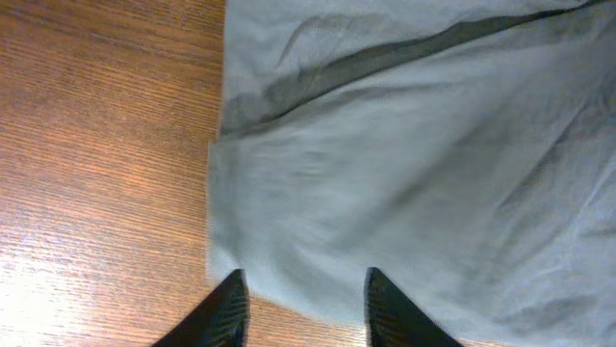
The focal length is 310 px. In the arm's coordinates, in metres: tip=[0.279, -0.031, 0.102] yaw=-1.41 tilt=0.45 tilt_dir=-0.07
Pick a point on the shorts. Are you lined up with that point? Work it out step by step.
Shorts: at (404, 165)
Where the gripper would land: (288, 221)
Offset right in the picture: about 0.080 m
Offset up in the picture: about 0.038 m
Picture right, in the arm's axes = (cos(yaw), sin(yaw)) = (cos(-1.41), sin(-1.41)) = (0.160, -0.987)
Picture up, in the arm's axes = (-sin(yaw), cos(yaw)) = (0.987, 0.160)
Move = offset right * picture right + offset up * picture up = 0.080 * (0.160, -0.987) + 0.038 * (0.987, 0.160) = (0.050, -0.073) m
Goal = tip + move = (0.279, -0.031) + (0.050, -0.073) = (0.329, -0.104) m
Length of the move = sqrt(0.050^2 + (-0.073)^2) = 0.088 m
Lined up (within 0.02 m)? 0.088 >= 0.02, so no
